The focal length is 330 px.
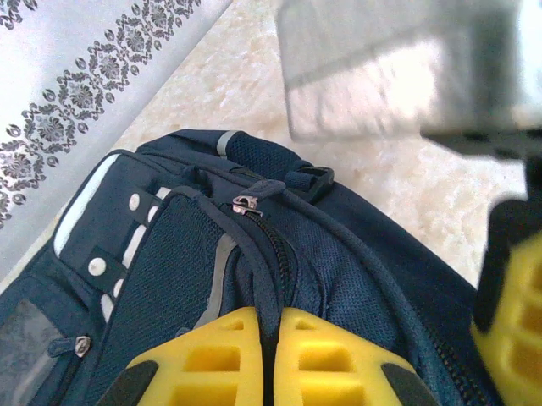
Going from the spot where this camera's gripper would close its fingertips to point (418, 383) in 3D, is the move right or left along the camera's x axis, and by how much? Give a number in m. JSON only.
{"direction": "right", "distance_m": 0.026}

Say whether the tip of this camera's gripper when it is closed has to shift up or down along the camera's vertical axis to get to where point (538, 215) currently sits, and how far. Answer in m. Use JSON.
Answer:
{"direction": "up", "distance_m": 0.032}

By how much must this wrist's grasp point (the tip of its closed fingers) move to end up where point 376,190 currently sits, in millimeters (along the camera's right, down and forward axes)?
(106, -49, 227)

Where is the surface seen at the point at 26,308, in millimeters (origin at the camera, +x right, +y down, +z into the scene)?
(-201, 86, 277)

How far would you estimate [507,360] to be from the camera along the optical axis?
0.280 feet

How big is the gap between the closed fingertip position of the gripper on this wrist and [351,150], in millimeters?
290

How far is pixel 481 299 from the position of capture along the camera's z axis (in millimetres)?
91

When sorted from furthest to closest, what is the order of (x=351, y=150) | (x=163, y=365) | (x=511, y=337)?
1. (x=351, y=150)
2. (x=511, y=337)
3. (x=163, y=365)

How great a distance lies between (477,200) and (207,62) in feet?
1.395

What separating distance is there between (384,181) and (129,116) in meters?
0.381

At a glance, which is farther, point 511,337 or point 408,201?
point 408,201

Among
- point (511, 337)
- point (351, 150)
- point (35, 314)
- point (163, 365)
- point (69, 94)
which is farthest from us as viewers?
point (69, 94)

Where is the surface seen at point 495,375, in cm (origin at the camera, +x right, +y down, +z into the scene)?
(6.2, 4.6, 8.9)

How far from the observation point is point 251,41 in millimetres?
523

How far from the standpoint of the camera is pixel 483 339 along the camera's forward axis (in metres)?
0.092

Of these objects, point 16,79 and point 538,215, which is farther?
point 16,79

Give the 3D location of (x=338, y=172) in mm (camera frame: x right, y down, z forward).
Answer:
(75, -34, 344)

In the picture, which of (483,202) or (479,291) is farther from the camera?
(483,202)

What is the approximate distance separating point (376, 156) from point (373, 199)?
0.172 feet

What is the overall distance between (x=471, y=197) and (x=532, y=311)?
0.243 meters

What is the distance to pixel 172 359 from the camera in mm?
64

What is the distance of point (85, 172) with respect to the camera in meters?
0.461

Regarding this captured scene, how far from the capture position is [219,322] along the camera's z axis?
8.0 cm

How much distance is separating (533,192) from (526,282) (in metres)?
0.022

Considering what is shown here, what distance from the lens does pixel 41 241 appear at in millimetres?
415

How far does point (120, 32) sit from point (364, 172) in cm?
38.6

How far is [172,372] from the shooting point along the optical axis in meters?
0.060
